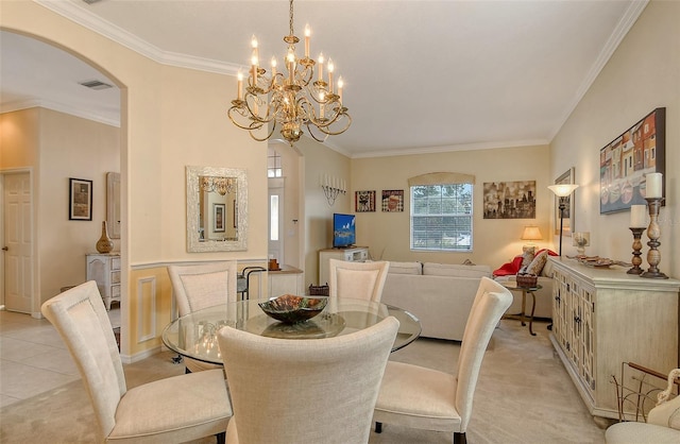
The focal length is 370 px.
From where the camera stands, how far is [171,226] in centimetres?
360

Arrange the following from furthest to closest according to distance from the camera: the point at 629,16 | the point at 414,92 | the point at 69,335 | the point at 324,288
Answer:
the point at 324,288, the point at 414,92, the point at 629,16, the point at 69,335

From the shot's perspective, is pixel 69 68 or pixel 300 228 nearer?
pixel 69 68

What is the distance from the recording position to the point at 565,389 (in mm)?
2785

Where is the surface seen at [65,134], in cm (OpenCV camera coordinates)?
(-379, -121, 515)

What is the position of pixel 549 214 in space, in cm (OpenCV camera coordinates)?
(379, -14, 675)

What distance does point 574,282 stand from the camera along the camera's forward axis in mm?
2781

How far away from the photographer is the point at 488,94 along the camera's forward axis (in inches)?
177

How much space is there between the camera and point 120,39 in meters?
3.14

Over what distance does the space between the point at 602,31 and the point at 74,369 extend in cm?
517

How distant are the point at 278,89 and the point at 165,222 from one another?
1982mm

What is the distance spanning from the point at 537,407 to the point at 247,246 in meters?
2.86

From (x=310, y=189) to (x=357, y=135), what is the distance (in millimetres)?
1264

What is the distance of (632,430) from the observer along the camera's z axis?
143cm

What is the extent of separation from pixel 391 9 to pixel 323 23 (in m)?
0.54

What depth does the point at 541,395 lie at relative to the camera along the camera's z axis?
2.69 meters

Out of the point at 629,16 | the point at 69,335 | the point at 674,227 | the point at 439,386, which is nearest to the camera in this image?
the point at 69,335

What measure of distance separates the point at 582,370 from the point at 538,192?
5.03 metres

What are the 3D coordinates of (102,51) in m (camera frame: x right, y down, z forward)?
(-1.93, -1.39, 3.04)

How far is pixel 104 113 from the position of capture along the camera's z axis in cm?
543

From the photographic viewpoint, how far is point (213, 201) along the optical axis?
3.74 metres

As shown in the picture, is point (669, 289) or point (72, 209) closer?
point (669, 289)

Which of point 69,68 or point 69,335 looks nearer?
point 69,335
